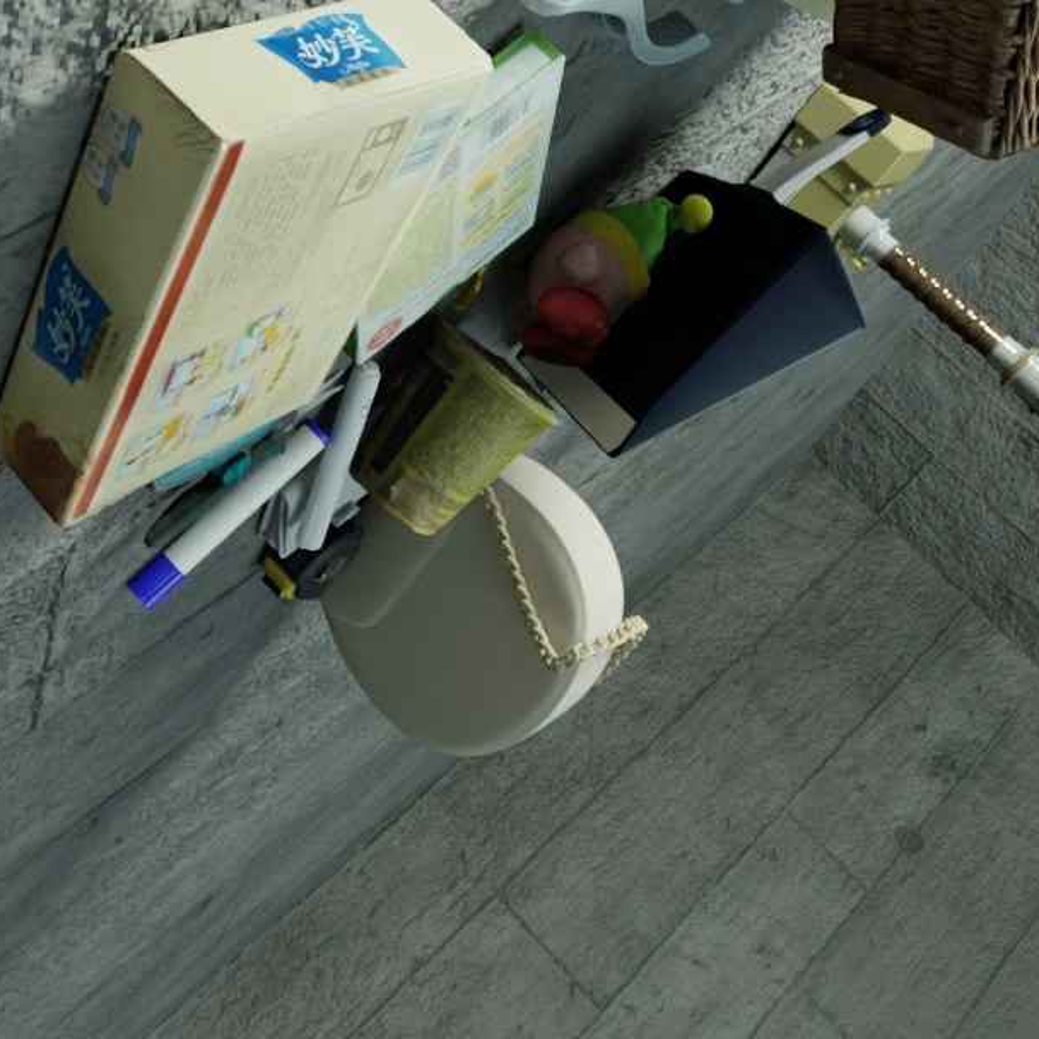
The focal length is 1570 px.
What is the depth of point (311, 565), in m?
1.044
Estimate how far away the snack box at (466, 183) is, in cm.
78.7
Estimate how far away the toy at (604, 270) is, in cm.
101.2
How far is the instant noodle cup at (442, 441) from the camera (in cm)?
95.4
